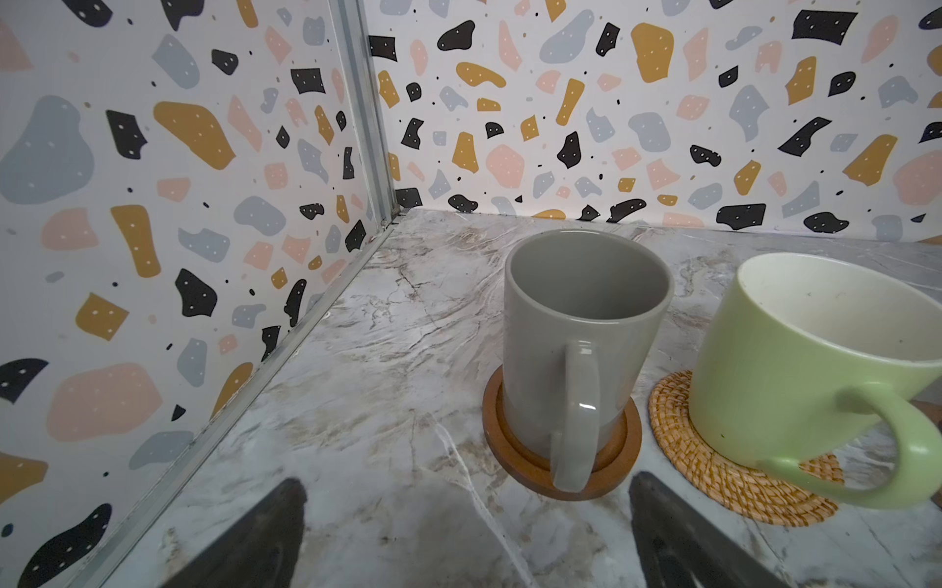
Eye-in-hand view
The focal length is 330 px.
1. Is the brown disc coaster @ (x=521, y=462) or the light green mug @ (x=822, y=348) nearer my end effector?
brown disc coaster
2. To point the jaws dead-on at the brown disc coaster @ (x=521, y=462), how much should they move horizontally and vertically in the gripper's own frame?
right by 1.5 inches, down by 3.4 inches
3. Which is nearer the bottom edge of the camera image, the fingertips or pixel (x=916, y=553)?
pixel (x=916, y=553)
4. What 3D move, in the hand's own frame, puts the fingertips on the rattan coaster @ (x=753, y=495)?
right by 6.8 inches, down by 3.6 inches, forward by 2.6 inches
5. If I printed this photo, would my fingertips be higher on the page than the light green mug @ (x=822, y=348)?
no
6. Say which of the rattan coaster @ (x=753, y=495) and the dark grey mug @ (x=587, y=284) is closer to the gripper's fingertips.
dark grey mug
